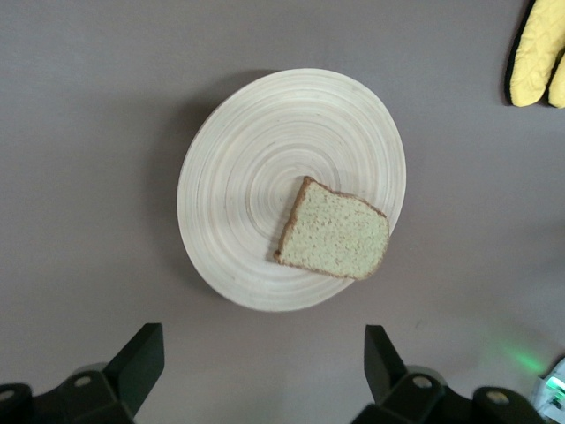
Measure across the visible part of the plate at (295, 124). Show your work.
True span ≈ 29.8 cm
Opposite edges: (212, 286), (366, 88)
Apparent span = √((366 − 212)² + (286 − 88)²) = 251 px
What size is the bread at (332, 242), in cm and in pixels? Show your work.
True span ≈ 11.0 cm
Opposite edges: (321, 272), (351, 196)
Apparent span = √((351 − 321)² + (272 − 196)²) = 82 px
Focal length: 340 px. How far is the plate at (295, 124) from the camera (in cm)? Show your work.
Distance from the camera = focal length × true span / apparent span = 340 × 29.8 / 251 = 40.4 cm
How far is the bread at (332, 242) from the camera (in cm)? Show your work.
Distance from the camera = focal length × true span / apparent span = 340 × 11.0 / 82 = 45.6 cm
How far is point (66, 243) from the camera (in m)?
0.360
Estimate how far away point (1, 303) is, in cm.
35.2
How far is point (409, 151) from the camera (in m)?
0.518
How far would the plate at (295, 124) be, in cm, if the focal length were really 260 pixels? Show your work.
Distance from the camera = focal length × true span / apparent span = 260 × 29.8 / 251 = 30.9 cm
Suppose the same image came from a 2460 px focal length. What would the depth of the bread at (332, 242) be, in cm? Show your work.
Distance from the camera = focal length × true span / apparent span = 2460 × 11.0 / 82 = 330.0 cm
